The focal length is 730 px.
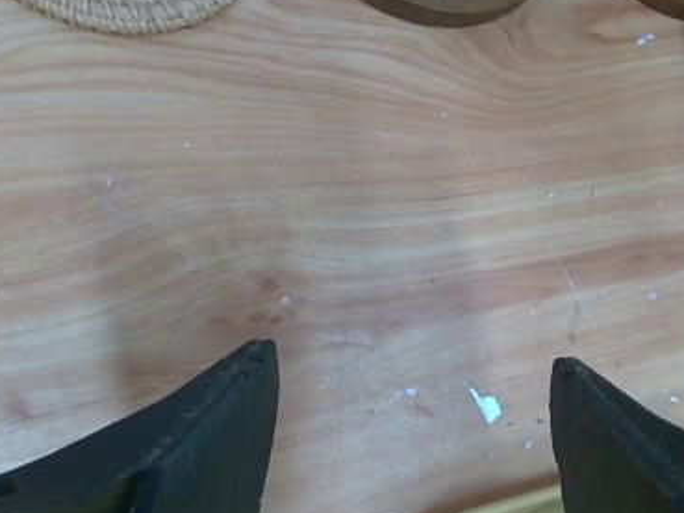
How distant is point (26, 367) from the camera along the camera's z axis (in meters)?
0.211

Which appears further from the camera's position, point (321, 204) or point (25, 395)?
point (321, 204)

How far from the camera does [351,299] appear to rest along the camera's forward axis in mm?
237

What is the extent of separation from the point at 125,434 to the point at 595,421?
67 millimetres

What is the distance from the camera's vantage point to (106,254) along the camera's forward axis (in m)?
0.220

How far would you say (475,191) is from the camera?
25.3 centimetres

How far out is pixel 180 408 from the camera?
0.353ft

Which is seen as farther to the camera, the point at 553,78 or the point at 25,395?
the point at 553,78

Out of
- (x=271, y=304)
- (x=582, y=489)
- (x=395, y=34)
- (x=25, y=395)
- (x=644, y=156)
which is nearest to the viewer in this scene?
(x=582, y=489)

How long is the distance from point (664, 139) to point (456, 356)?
0.124 m

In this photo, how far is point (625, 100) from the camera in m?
0.274

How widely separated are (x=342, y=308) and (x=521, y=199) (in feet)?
0.255

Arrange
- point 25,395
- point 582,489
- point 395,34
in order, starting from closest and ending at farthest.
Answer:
point 582,489 → point 25,395 → point 395,34

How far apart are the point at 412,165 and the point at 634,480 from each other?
17.3 cm

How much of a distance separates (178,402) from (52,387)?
11.7 centimetres

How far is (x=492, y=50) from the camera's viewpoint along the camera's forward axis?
26.2cm

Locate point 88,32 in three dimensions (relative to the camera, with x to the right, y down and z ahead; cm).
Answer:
(-7.6, -6.7, 22.7)

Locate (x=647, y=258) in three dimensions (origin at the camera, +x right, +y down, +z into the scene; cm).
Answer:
(11.7, 0.1, 26.8)

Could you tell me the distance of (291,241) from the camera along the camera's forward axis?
0.234 m

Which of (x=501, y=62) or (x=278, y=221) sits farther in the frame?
(x=501, y=62)

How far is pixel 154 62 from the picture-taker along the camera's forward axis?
231 millimetres

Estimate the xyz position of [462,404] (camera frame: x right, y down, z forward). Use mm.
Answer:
(41, 50, 242)

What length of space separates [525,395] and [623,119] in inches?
4.50
